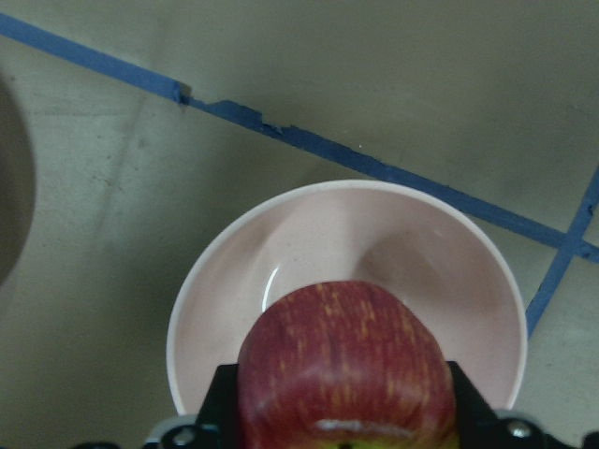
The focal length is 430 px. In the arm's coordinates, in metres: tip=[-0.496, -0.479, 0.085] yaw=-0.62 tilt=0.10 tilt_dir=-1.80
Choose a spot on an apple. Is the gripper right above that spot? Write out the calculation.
Apple: pixel (342, 371)
Spot straight below the gripper: (318, 296)
Error right in the picture: about -0.002 m
Error up in the picture: about 0.022 m (measured parallel to the ground, though from here the point appears below the landing spot)
Picture right, in the arm's axes = (cos(yaw), sin(yaw)) = (cos(-0.62), sin(-0.62)) = (0.814, -0.581)
Picture up, in the arm's axes = (-sin(yaw), cos(yaw)) = (0.581, 0.814)
Move = error right * picture right + error up * picture up = -0.002 * (0.814, -0.581) + 0.022 * (0.581, 0.814) = (0.011, 0.019) m
Goal = tip + move = (-0.496, -0.479) + (0.011, 0.019) = (-0.485, -0.460) m
Distance to move = sqrt(0.011^2 + 0.019^2) = 0.022 m
Lined up (within 0.02 m)? 0.022 >= 0.02, so no
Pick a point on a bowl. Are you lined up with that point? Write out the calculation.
Bowl: pixel (387, 234)
Spot straight below the gripper: (318, 296)
Error right in the picture: about 0.037 m
Error up in the picture: about 0.038 m
Picture right, in the arm's axes = (cos(yaw), sin(yaw)) = (cos(-0.62), sin(-0.62)) = (0.814, -0.581)
Picture up, in the arm's axes = (-sin(yaw), cos(yaw)) = (0.581, 0.814)
Move = error right * picture right + error up * picture up = 0.037 * (0.814, -0.581) + 0.038 * (0.581, 0.814) = (0.052, 0.009) m
Goal = tip + move = (-0.496, -0.479) + (0.052, 0.009) = (-0.444, -0.470) m
Distance to move = sqrt(0.052^2 + 0.009^2) = 0.053 m
Lined up (within 0.02 m)? 0.053 >= 0.02, so no
